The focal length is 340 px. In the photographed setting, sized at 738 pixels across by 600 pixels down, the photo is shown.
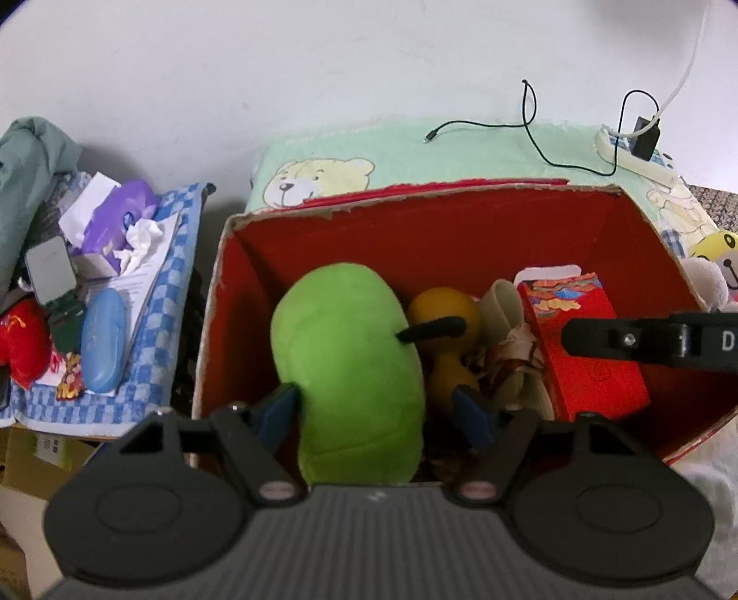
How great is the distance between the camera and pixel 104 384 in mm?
266

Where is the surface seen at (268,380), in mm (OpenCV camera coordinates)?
(-74, 47, 214)

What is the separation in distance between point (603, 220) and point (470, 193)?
0.427ft

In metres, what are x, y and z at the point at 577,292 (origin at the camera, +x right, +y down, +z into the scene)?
(0.167, -0.014, 0.259)

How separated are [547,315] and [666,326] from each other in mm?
157

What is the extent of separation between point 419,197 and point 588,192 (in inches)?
5.21

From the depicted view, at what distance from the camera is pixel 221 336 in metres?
0.17

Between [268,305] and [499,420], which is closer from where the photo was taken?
[499,420]

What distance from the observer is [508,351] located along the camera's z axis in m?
0.22

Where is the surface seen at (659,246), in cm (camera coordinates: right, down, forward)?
(19.5, -4.3, 17.9)

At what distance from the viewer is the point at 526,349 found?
0.22 m

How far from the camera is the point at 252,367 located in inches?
7.59

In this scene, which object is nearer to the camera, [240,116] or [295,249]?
[295,249]

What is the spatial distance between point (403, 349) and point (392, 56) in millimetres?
501

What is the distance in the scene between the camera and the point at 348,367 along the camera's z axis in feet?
0.46

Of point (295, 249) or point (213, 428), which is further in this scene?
point (295, 249)

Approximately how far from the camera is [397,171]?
0.44m

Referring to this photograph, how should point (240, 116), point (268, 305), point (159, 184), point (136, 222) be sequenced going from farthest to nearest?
point (159, 184), point (240, 116), point (136, 222), point (268, 305)

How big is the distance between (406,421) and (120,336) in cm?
34.7

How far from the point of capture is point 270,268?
9.23 inches

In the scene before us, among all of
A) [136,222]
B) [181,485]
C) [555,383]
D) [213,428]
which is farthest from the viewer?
[136,222]

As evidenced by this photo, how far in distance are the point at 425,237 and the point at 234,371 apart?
0.488 ft

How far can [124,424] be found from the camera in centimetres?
26.3
